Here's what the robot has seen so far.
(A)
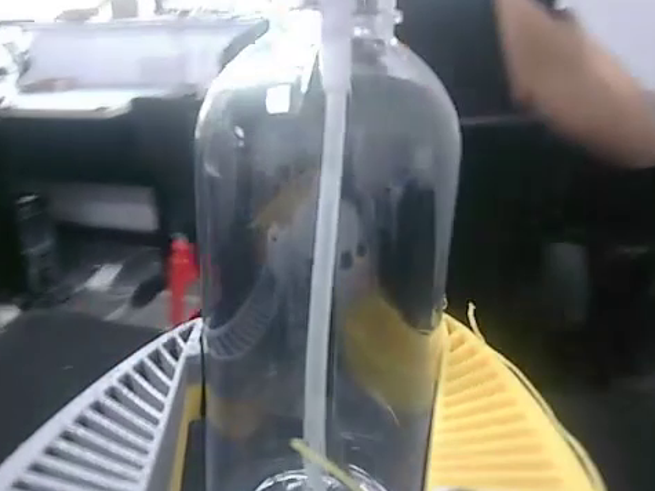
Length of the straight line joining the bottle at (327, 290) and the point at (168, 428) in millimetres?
33mm.
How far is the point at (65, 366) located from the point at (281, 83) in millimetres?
467mm.
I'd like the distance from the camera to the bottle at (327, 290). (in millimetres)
101mm.
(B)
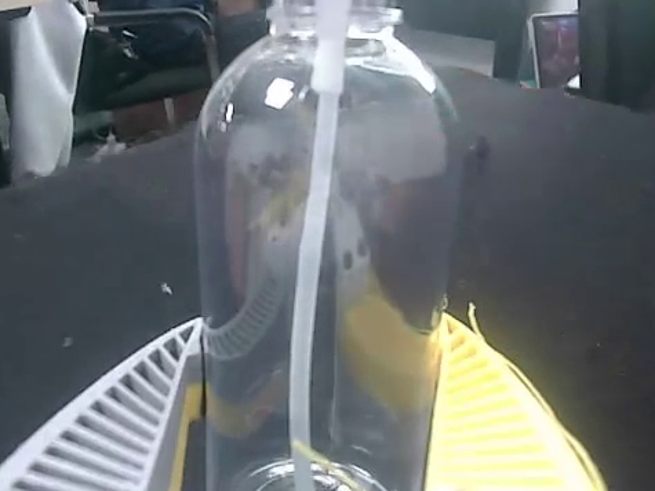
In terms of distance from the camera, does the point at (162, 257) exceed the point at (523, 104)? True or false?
False.
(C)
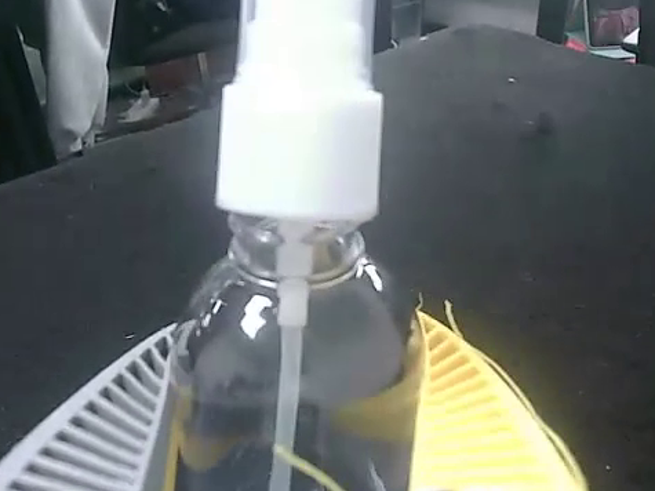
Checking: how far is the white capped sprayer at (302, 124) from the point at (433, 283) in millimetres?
175mm.
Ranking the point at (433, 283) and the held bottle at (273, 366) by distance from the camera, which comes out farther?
The point at (433, 283).
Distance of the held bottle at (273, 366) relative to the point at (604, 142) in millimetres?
290mm.
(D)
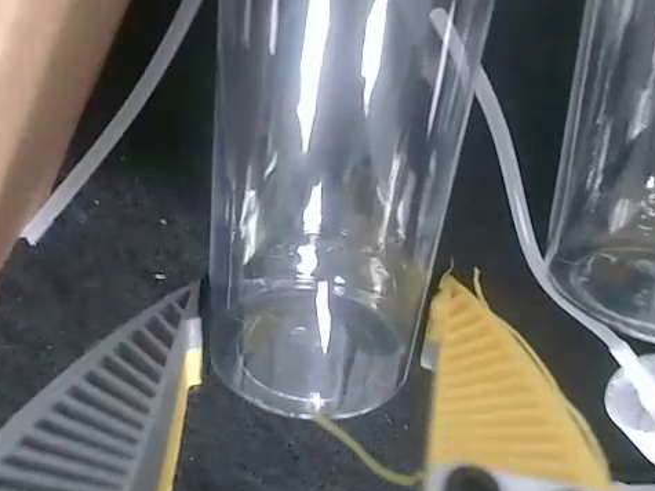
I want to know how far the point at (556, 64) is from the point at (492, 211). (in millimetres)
36mm.
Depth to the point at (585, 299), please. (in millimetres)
161mm.
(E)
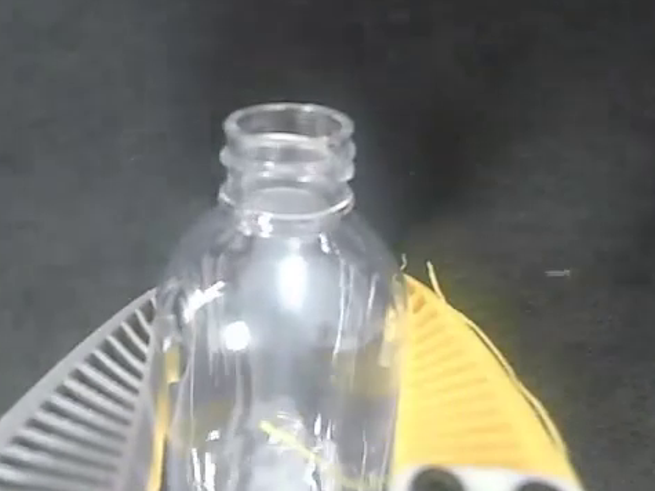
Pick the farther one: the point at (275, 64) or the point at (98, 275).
The point at (98, 275).
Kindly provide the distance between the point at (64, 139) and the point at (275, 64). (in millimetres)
54mm.
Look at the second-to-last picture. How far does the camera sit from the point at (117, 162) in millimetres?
144mm.
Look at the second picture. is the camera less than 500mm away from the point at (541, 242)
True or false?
True.
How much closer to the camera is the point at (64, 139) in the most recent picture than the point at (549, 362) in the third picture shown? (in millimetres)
75mm.
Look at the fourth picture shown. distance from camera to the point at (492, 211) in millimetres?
152mm.
